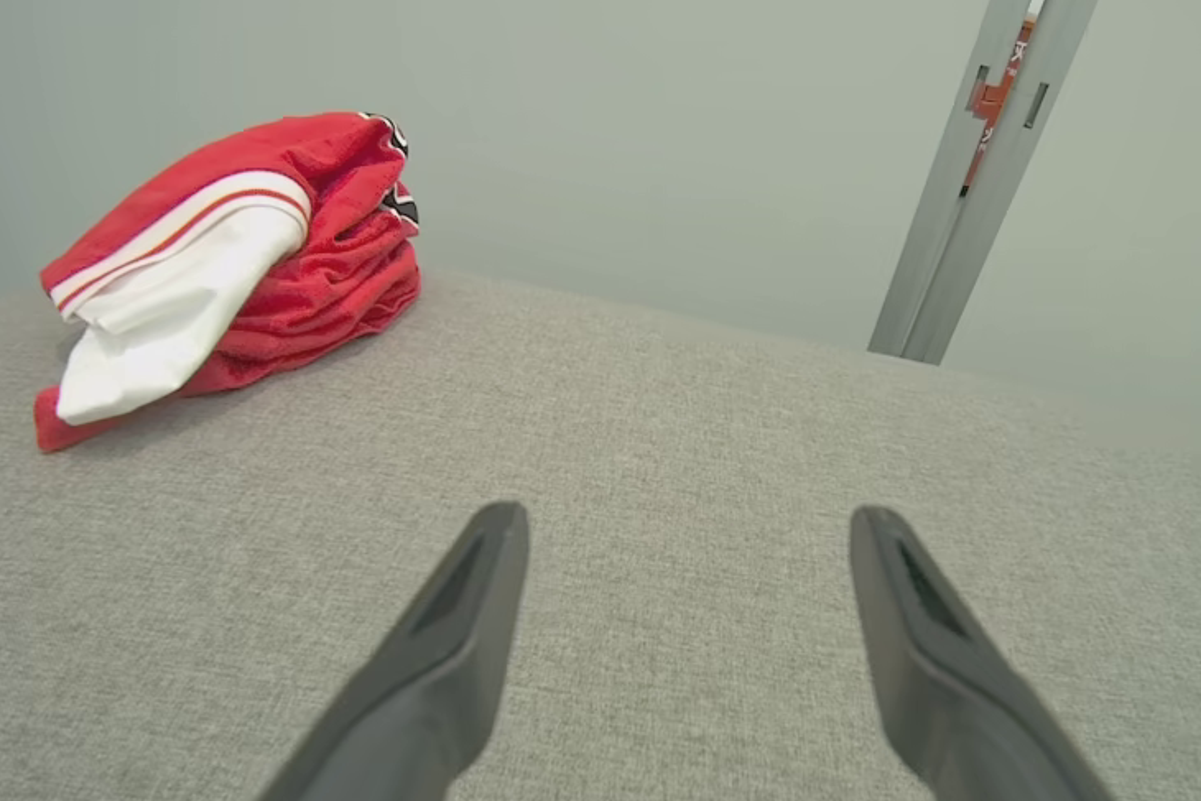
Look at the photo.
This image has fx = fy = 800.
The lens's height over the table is 18.7 cm.
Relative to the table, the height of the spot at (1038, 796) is 13.1 cm.
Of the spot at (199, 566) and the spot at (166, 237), the spot at (199, 566) is lower.
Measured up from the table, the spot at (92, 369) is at 1.7 cm.
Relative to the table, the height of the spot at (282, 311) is 1.9 cm.
